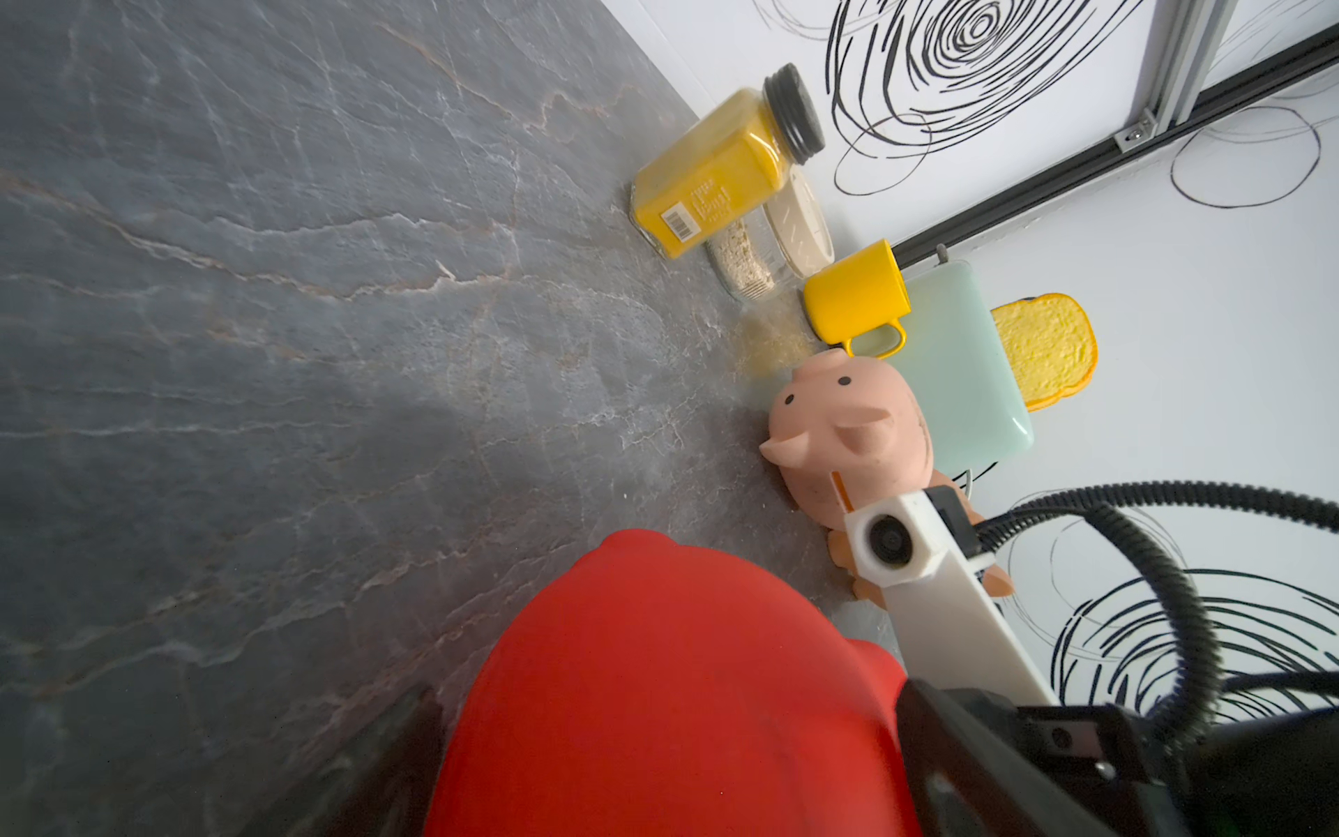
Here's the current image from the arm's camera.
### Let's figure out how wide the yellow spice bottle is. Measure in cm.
approximately 5.3 cm

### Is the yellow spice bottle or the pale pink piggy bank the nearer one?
the yellow spice bottle

